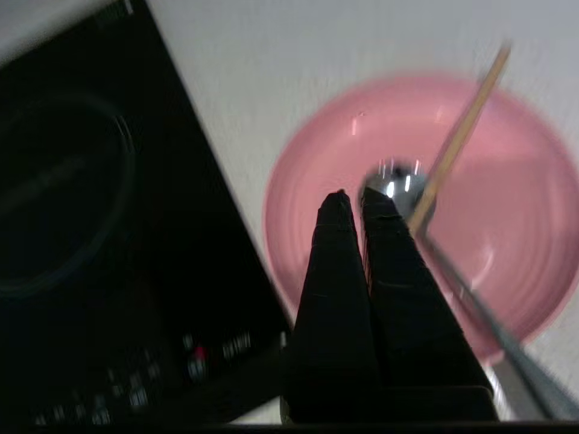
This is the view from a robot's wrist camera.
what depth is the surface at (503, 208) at Around 243 millimetres.
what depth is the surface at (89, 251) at Around 324 millimetres.
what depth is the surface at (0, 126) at Around 411 millimetres.
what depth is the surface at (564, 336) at Around 206 millimetres.
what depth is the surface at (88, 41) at Around 425 millimetres.
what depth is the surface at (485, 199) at Around 248 millimetres.
